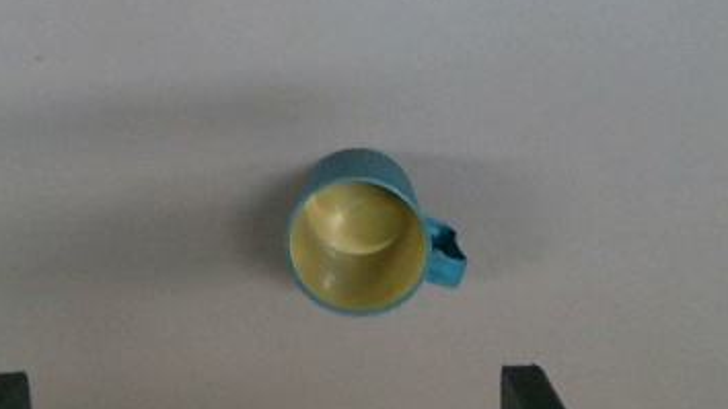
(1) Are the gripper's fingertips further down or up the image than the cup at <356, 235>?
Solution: Down.
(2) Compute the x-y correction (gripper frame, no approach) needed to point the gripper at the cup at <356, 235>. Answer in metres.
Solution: Right by 0.037 m, down by 0.084 m.
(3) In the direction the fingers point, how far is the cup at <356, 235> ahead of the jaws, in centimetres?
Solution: 37.5 cm.
